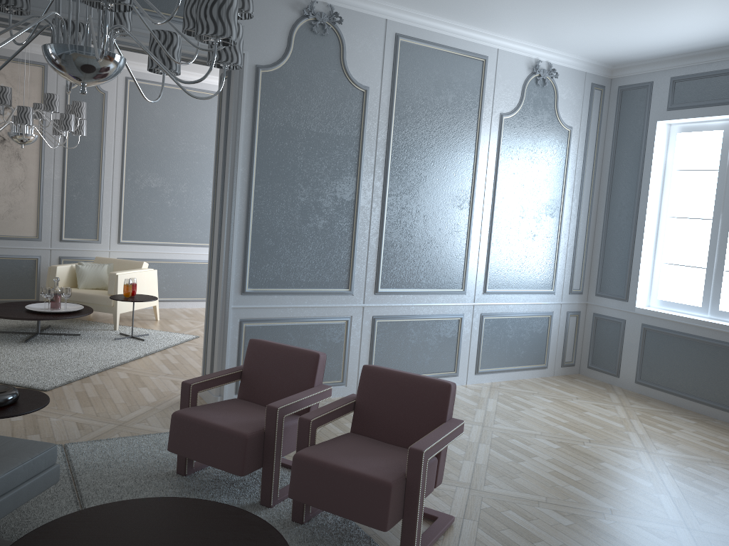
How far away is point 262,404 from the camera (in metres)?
3.19

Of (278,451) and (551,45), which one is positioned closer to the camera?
(278,451)

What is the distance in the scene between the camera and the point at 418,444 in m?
2.42

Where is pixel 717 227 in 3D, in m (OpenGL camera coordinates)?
(2.73, 0.27, -4.89)

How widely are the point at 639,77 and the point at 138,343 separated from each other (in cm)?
488

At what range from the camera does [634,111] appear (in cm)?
536

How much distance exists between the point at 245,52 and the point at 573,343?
12.4 feet

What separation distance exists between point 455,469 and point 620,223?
305 cm

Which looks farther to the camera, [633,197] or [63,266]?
[63,266]

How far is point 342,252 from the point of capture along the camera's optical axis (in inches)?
172

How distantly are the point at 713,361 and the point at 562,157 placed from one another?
1.99 metres

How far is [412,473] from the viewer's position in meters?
2.38

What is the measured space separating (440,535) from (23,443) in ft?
5.53

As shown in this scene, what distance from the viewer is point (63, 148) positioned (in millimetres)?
6684

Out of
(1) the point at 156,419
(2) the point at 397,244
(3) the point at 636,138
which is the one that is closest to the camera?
(1) the point at 156,419

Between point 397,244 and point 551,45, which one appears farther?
point 551,45

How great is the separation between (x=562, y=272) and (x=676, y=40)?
6.61ft

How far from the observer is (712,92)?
4.78 m

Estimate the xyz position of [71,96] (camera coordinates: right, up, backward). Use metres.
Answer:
(-3.09, 1.75, -6.67)

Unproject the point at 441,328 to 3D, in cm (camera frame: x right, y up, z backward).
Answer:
(59, -51, -490)

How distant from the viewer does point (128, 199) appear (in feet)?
23.2

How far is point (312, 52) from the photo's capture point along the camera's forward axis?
410cm

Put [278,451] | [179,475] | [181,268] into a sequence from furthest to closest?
[181,268] → [179,475] → [278,451]
